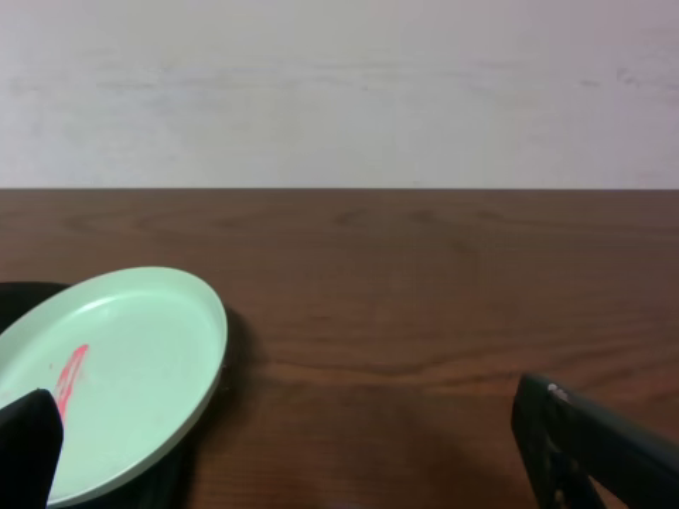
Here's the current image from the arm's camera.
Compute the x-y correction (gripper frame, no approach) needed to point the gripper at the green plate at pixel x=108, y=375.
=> Left: 11.4 centimetres, then down: 13.5 centimetres
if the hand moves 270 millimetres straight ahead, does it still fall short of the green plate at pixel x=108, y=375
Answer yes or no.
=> No
